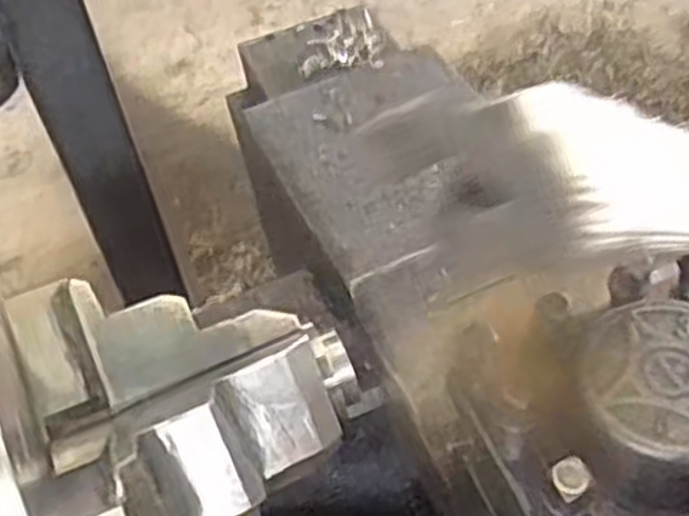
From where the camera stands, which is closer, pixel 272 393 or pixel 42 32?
pixel 272 393

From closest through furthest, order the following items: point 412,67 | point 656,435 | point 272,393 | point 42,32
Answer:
1. point 656,435
2. point 272,393
3. point 412,67
4. point 42,32

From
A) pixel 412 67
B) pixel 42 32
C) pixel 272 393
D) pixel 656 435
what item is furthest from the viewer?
pixel 42 32

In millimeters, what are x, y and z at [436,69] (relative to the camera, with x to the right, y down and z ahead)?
(78, -159, 791)

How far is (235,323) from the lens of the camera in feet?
1.70

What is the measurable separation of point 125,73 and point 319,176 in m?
1.72

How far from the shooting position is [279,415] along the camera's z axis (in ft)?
1.62

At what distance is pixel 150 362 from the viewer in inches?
20.00

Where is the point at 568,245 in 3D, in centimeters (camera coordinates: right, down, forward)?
(9.4, -0.5, 39.1)

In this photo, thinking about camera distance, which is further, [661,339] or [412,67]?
[412,67]

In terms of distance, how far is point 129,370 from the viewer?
0.51 meters

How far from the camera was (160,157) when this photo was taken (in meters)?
1.95

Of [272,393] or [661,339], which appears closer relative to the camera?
[661,339]

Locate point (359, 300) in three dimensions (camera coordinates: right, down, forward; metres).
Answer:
(0.011, 0.030, 0.667)

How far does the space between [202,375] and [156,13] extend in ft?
7.16

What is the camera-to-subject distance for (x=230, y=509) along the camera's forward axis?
0.47 meters

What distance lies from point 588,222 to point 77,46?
72.1 cm

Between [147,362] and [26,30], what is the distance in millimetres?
568

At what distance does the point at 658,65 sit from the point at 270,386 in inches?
58.39

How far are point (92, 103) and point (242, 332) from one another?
0.57m

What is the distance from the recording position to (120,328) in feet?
1.67

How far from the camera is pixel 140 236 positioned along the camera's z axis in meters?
1.08

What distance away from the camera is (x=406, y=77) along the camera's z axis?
795mm
